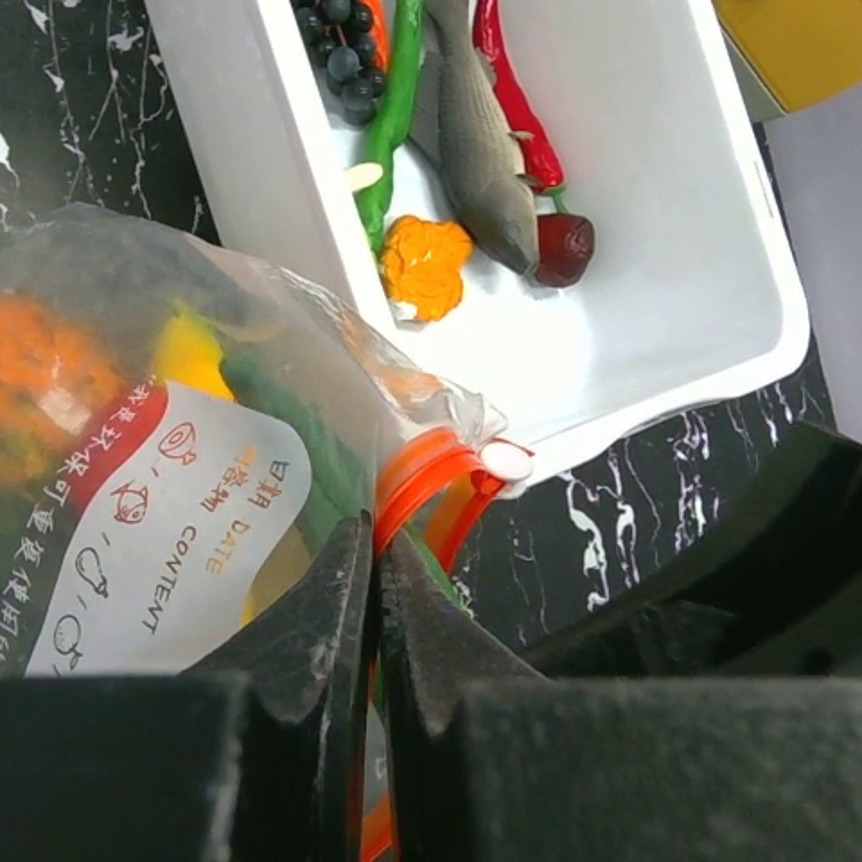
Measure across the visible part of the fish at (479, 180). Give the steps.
Real size ≈ 15.7 cm
Edges: (432, 52), (514, 271)
Size in pixels = √((514 − 432)² + (271 − 52)²) = 234 px
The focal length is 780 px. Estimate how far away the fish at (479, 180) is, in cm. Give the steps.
Distance = focal length × real size ÷ size in pixels = 780 × 15.7 ÷ 234 = 52.3 cm
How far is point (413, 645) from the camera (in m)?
0.09
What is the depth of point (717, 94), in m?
0.46
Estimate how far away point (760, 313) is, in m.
0.46
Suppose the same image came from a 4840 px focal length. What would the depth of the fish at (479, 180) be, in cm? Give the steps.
Distance = focal length × real size ÷ size in pixels = 4840 × 15.7 ÷ 234 = 324.7 cm
